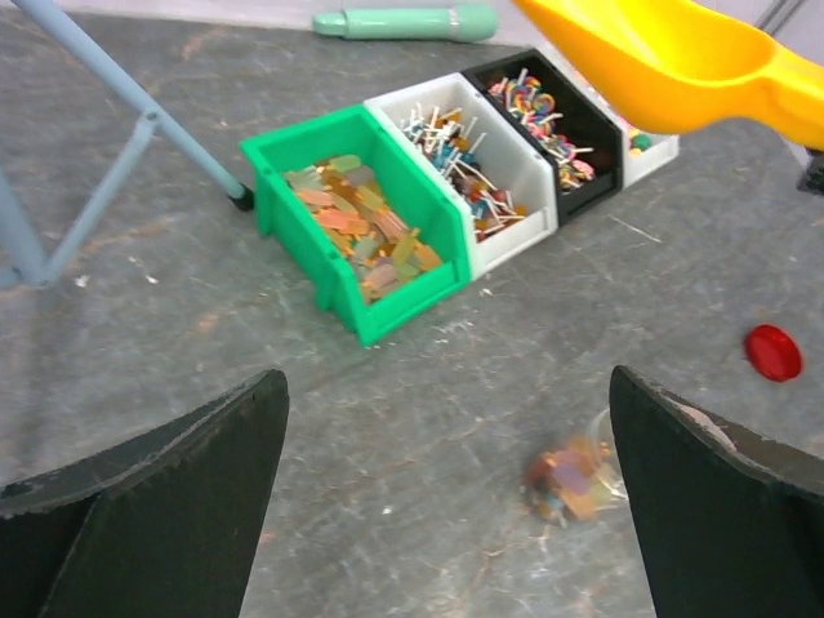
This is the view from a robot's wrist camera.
Is the jar sitting left or right of the fingertips? Right
The yellow scoop, left of the hand or right of it? Right
Left or right of the claw is the white bin at 515,167? Right
What distance along the pointing axis separates the jaws from the white bin at 515,167? 37.6cm
Would a 10cm advance of the TCP along its approach vector fall short of the jar? No
How far left/right must the TCP travel to sit in line with the green bin at 343,132? Left by 9.2cm
